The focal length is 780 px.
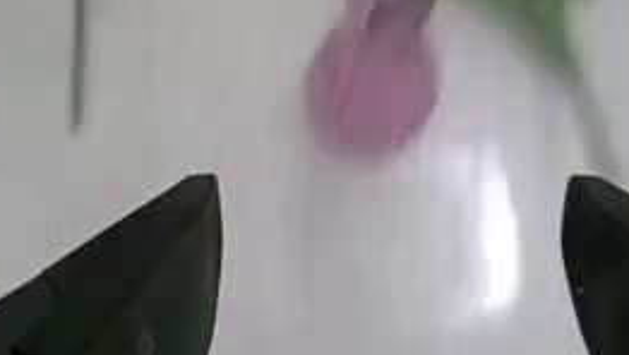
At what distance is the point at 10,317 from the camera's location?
68 millimetres

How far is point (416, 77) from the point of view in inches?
13.93

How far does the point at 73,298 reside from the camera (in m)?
0.07

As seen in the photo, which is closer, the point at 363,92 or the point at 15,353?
the point at 15,353

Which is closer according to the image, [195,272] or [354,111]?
[195,272]

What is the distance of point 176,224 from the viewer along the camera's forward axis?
3.49 inches

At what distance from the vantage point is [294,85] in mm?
420

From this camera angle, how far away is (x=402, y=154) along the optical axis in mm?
413

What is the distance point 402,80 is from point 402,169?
72mm

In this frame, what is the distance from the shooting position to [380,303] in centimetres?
39.7

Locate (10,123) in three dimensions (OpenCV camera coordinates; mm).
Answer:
(-163, -30, 416)

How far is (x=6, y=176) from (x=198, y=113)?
4.14 inches

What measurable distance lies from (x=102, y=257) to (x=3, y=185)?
359 millimetres

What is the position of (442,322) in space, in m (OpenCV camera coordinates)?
(0.064, 0.070, 0.394)

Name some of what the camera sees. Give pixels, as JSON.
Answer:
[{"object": "pink glass vase", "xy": [370, 82]}]

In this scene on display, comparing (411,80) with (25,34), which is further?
(25,34)

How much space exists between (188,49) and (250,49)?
0.03m

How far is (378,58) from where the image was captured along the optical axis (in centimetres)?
33.8
